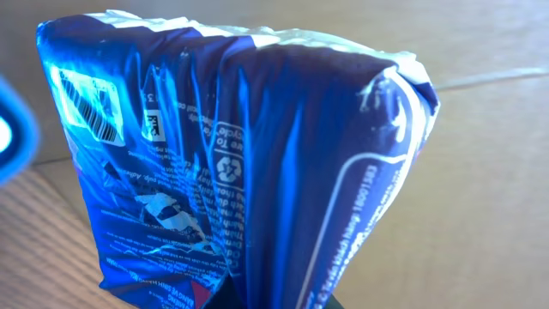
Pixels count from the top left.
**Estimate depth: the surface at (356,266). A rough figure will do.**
12 in

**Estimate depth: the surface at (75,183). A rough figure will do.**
9 in

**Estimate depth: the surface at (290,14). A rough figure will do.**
6 in

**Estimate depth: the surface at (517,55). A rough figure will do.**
7 in

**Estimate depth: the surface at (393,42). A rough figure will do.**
7 in

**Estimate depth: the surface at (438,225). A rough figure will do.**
10 in

